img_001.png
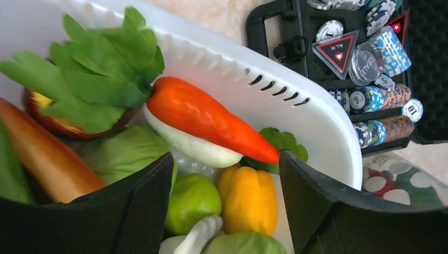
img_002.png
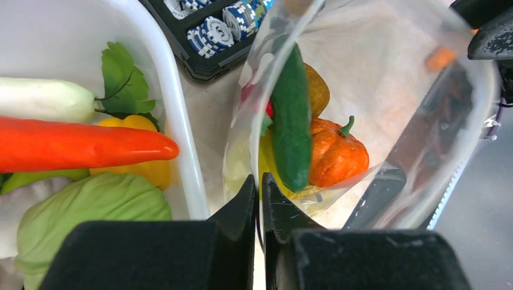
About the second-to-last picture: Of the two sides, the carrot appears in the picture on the left.
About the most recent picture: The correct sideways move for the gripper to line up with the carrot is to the left.
